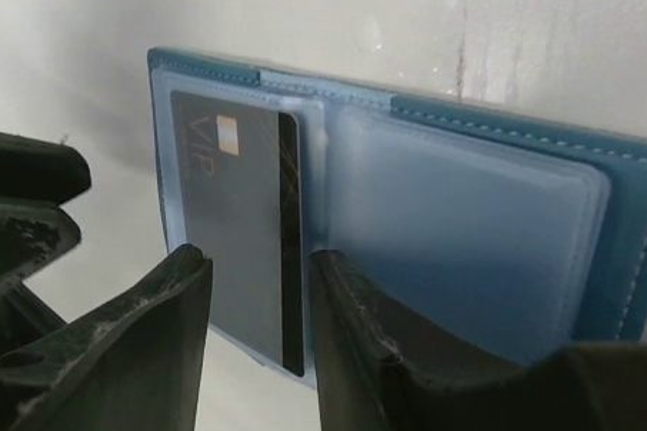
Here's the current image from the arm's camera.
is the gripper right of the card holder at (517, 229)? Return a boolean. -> false
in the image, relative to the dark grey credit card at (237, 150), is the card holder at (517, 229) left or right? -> right
